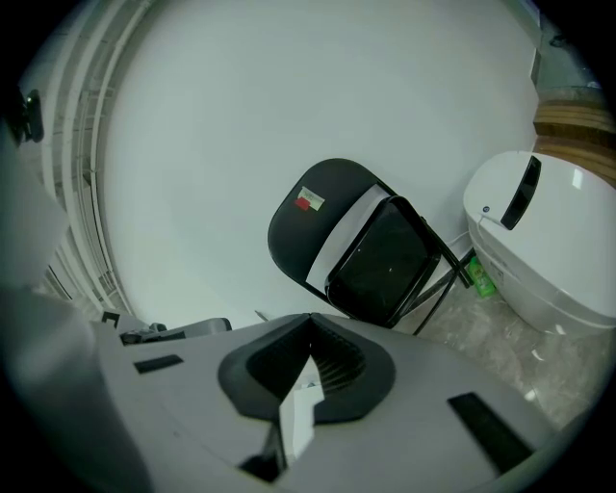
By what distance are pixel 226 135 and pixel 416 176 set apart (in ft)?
2.479

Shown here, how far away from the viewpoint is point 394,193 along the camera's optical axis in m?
0.471

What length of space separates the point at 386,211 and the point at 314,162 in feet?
0.999

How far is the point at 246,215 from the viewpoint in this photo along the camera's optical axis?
0.592 m

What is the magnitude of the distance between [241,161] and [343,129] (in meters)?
0.395

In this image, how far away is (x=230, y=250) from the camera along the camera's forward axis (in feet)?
2.236

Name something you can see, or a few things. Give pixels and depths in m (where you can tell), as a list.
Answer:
- toilet (545,240)
- chair (372,254): 0.465 m
- bottle (480,279)

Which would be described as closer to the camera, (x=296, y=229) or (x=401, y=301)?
(x=296, y=229)

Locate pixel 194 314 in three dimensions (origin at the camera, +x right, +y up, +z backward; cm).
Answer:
(-101.9, -63.9, -103.7)

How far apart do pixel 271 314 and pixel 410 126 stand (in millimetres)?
1176

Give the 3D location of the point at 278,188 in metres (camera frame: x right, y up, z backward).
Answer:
(-0.114, 0.212, -0.535)

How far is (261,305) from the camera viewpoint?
32.95 inches

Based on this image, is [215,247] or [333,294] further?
[215,247]

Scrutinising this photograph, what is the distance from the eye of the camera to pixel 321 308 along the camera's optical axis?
79.7 cm

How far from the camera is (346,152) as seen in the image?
1.506 ft

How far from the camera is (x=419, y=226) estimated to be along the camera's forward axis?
476 mm

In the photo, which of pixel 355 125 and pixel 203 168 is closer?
pixel 355 125

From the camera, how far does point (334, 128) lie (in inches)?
16.71
